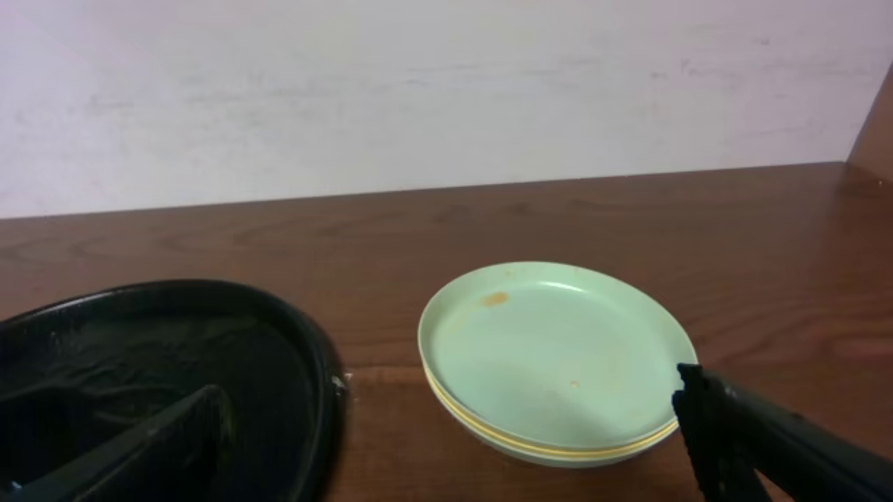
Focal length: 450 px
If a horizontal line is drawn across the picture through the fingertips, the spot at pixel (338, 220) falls above it.
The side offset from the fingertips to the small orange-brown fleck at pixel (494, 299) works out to 4.2 cm to the right.
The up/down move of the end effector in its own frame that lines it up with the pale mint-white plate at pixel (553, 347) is 13.5 cm down.
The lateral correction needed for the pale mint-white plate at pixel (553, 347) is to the right.
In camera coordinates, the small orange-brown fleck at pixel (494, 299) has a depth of 38.0 cm.
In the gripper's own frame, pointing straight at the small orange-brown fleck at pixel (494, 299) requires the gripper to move down.
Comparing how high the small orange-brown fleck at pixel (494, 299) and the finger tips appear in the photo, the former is higher.
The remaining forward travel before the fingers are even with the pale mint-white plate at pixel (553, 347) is 20.4 cm.
